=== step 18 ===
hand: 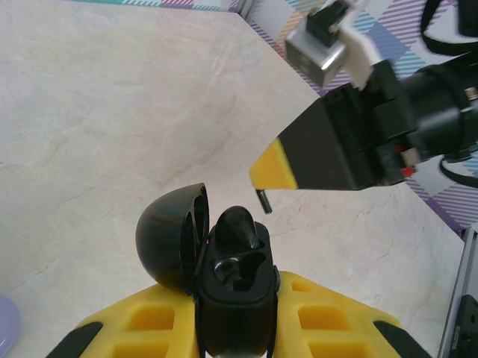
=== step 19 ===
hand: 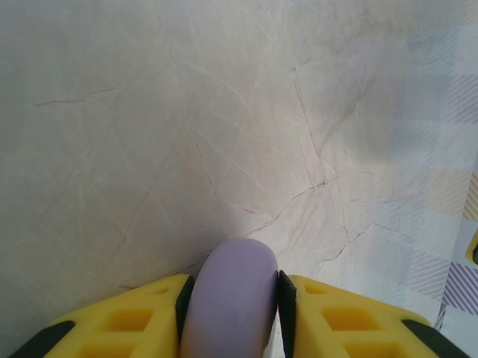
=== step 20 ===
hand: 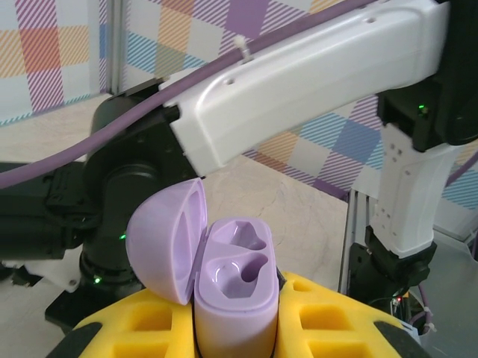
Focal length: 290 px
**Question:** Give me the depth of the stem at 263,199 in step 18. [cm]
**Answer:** 21.6 cm

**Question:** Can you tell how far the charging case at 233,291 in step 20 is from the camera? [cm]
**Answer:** 7.3 cm

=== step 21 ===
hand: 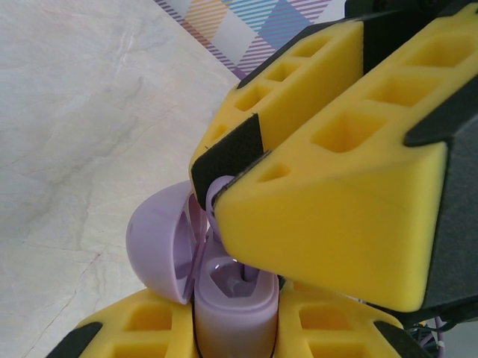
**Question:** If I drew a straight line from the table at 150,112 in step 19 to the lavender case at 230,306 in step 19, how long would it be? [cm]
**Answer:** 5.2 cm

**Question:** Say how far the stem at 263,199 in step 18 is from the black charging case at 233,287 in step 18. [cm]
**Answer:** 14.1 cm

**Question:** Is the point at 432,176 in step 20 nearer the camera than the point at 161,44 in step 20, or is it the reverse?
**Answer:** The point at 432,176 in step 20

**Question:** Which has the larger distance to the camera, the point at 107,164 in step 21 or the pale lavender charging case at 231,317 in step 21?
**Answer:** The point at 107,164 in step 21

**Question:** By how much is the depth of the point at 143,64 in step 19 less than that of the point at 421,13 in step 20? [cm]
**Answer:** 10.2 cm

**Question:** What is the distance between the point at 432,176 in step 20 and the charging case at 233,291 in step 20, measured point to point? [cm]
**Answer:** 29.4 cm

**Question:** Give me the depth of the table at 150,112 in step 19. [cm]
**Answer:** 7.5 cm

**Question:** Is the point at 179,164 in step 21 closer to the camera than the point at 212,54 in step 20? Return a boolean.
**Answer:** True

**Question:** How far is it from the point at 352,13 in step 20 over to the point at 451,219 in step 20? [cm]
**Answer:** 70.3 cm

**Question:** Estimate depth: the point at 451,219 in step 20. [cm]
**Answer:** 69.5 cm

